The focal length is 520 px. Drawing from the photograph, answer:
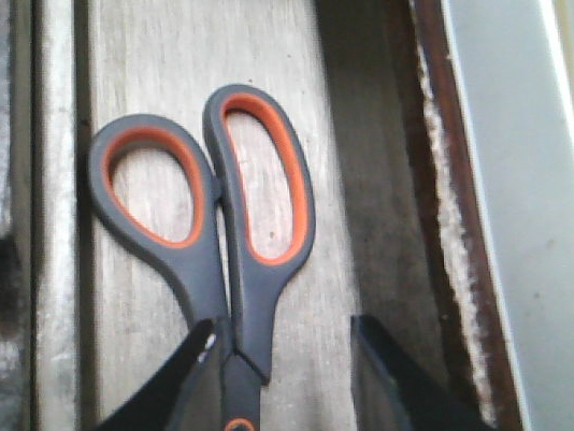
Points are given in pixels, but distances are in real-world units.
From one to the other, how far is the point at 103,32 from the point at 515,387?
0.563ft

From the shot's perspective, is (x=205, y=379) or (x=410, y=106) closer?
(x=205, y=379)

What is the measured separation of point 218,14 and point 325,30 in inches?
1.71

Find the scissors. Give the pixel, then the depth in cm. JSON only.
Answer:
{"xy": [246, 310], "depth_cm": 17.3}

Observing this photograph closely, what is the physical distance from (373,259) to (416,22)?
0.281 feet

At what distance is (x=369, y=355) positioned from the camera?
0.325 feet

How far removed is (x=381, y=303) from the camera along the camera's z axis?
186 millimetres

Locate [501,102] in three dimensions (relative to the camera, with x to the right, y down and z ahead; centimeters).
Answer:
(5.0, -2.6, 12.2)

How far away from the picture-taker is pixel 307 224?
0.624 ft

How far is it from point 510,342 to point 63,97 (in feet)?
0.420

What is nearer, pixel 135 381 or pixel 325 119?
pixel 135 381

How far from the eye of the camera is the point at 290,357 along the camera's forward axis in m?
0.186

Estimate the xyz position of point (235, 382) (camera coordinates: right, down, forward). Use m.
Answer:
(-0.016, 0.053, 0.169)

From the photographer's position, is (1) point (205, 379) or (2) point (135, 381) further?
(2) point (135, 381)

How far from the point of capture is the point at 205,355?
9.5 centimetres

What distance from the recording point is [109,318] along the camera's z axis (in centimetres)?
16.7

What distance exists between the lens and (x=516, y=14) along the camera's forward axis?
4.63 inches

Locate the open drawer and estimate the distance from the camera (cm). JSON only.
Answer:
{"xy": [158, 52], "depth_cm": 19.5}

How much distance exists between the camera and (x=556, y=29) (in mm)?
109
